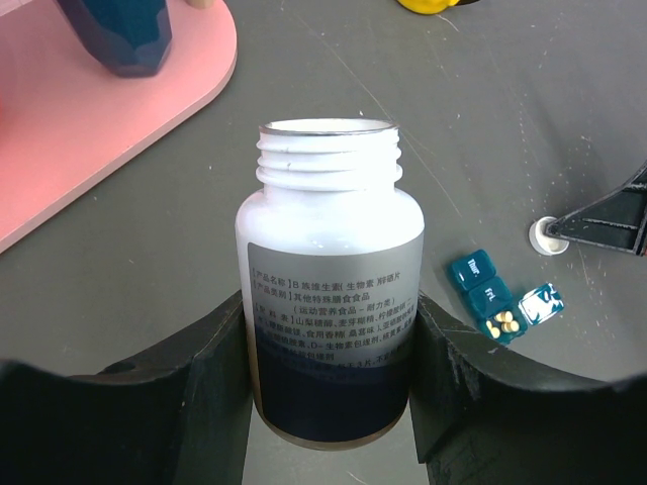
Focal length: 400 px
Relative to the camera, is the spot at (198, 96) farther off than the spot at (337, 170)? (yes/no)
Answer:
Yes.
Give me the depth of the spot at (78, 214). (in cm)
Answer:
34.7 centimetres.
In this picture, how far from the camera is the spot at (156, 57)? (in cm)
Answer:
34.6 centimetres.
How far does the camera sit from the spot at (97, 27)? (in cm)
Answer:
29.2 centimetres.
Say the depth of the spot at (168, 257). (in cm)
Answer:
35.1 centimetres.
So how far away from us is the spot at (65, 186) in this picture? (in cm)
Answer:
32.6 centimetres.
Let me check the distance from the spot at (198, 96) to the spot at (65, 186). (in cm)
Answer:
14.0 centimetres.
